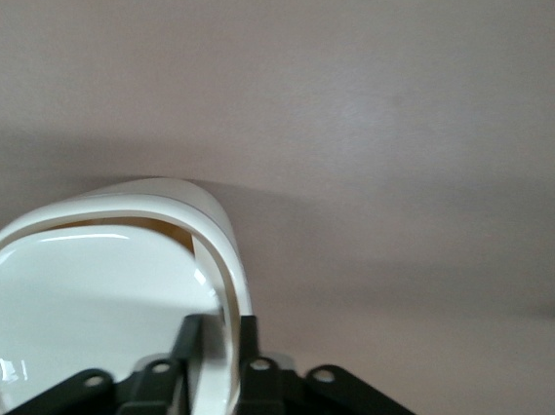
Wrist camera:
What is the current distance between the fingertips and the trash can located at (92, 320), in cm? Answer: My estimate: 6.0 cm.
